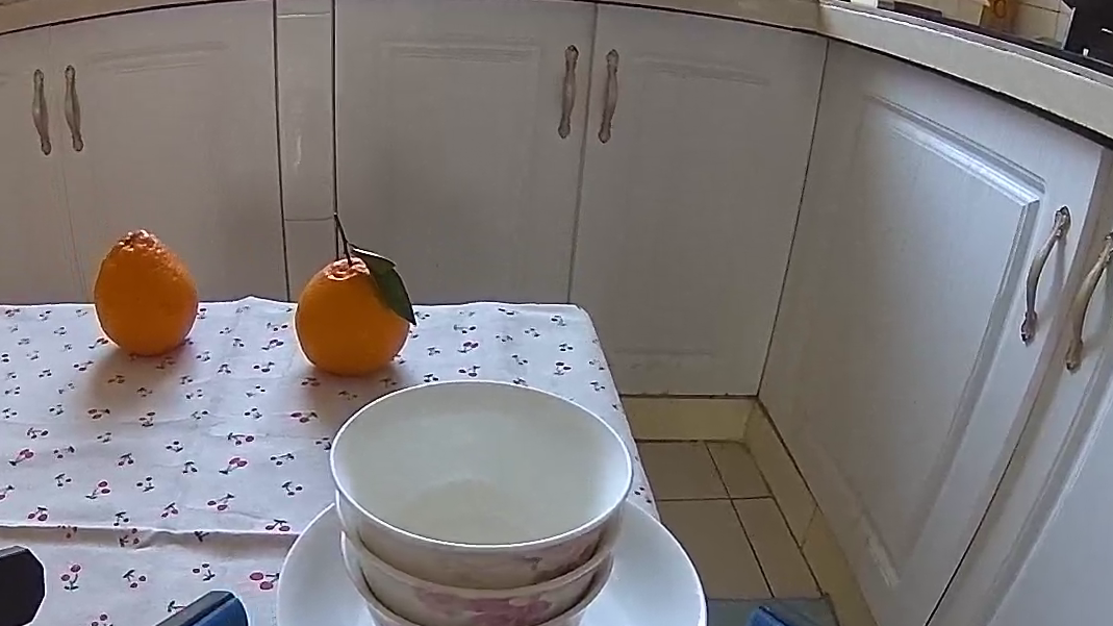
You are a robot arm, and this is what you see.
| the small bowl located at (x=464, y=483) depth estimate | 317 mm |
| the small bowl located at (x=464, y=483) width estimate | 108 mm |
